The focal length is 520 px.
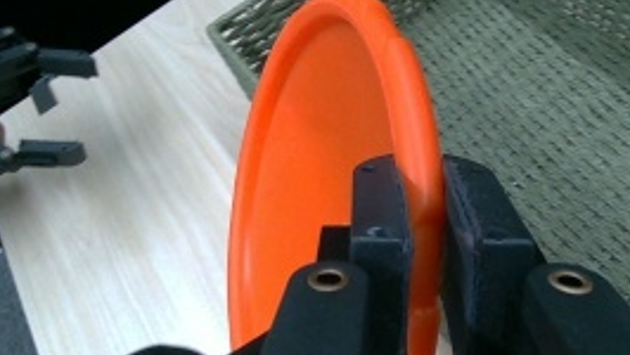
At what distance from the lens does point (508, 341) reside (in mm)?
73

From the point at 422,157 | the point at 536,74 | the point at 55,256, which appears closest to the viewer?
the point at 422,157

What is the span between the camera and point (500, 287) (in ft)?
0.234

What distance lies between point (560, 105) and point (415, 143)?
33.6 centimetres

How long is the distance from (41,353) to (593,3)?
0.509 meters

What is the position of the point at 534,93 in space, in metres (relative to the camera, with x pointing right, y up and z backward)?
(0.173, 0.066, -0.389)

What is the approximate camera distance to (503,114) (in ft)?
1.280

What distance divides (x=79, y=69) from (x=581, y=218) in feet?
1.325

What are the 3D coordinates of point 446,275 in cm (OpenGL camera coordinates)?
(2.3, -1.7, -8.7)

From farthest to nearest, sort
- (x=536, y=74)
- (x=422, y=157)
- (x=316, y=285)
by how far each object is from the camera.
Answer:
1. (x=536, y=74)
2. (x=422, y=157)
3. (x=316, y=285)

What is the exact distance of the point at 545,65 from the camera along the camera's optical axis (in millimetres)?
399

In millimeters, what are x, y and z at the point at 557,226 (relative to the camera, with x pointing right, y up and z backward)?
(166, -33, -339)

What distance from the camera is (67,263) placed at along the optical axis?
1.499ft

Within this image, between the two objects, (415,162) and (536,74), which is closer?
(415,162)

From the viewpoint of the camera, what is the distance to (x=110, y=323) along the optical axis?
0.418m

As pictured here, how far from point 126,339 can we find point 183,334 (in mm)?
47

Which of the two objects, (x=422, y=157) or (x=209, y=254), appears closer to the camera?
(x=422, y=157)

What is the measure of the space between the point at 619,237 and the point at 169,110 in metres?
0.400

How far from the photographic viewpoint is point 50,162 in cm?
39.4

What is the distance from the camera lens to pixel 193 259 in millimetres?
421

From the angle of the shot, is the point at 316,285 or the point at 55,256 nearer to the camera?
the point at 316,285

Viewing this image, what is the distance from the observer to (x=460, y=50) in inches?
16.90

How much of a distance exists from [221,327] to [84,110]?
0.289 m
